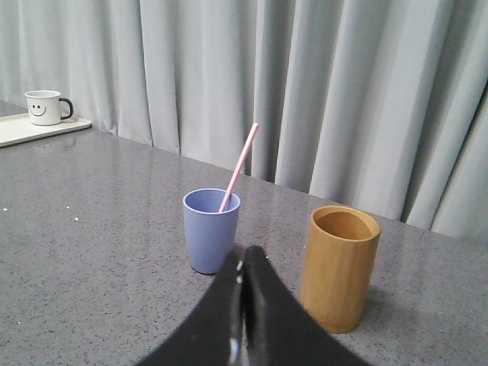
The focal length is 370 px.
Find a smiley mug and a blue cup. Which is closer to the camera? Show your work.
Smiley mug: at (43, 102), depth ~ 108.8 cm
Blue cup: at (210, 228), depth ~ 49.1 cm
Depths: 49.1 < 108.8
Answer: blue cup
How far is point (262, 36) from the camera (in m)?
0.750
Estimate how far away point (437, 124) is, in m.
0.666
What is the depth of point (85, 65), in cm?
106.9
